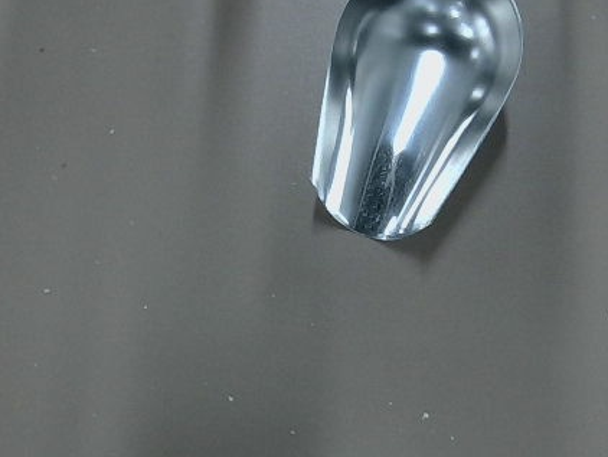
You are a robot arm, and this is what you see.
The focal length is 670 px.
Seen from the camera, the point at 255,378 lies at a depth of 35.2 centimetres.
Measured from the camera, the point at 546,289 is 34.5 centimetres away.
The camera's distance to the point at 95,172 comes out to 38.7 centimetres.
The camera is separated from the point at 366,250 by 36.1 centimetres.
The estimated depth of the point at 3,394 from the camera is 36.4 centimetres.
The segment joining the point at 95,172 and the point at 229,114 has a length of 8.2 centimetres.
